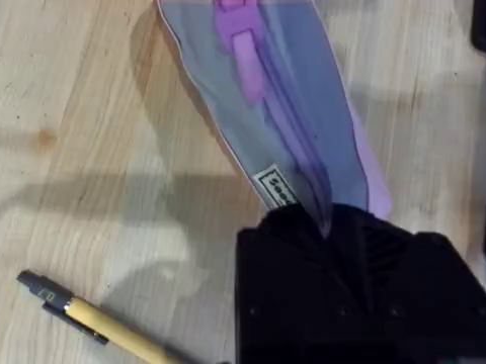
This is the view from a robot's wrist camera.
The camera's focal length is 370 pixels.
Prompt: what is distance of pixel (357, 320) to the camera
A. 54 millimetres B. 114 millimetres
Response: B

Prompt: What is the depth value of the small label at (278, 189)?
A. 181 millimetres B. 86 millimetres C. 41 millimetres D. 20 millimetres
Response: A

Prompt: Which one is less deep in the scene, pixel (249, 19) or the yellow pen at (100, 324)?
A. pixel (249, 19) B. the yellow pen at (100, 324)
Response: A

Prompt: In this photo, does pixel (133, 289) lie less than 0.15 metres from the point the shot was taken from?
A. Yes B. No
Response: B

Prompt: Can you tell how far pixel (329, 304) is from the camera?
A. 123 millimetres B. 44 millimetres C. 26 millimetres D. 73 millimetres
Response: A

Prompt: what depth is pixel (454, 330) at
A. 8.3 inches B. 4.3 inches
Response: B

